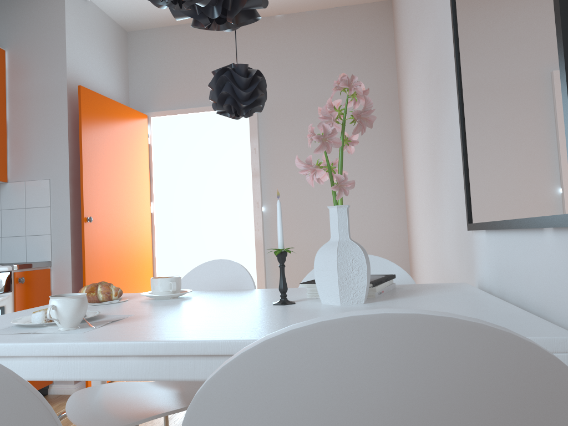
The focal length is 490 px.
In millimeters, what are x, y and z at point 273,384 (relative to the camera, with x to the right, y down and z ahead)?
(4, 166, 462)

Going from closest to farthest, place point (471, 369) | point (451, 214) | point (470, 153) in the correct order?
point (471, 369) → point (470, 153) → point (451, 214)

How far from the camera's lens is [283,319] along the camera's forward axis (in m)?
1.01

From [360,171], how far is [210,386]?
3.47 meters

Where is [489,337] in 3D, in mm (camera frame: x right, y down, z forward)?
(194, 114, 432)

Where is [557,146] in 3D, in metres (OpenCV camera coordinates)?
(0.48, -0.10, 0.81)

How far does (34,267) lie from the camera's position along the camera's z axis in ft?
10.2

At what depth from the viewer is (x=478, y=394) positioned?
445 mm

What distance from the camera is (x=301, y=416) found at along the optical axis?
1.53ft

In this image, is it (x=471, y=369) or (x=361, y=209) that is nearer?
(x=471, y=369)

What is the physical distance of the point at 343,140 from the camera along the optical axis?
48.6 inches

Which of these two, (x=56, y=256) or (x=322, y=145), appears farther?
(x=56, y=256)

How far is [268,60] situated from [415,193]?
1753 mm

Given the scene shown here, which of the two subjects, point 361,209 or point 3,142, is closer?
point 3,142

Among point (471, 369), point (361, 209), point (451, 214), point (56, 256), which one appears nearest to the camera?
point (471, 369)

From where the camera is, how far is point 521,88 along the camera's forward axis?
970mm

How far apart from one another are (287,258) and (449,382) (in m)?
3.47

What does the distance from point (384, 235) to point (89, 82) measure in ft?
8.13

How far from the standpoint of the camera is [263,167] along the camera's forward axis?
13.0 feet

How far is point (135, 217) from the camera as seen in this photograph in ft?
12.6

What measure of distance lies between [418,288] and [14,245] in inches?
113

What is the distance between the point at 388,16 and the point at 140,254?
2.70 m

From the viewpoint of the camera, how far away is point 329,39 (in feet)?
12.9
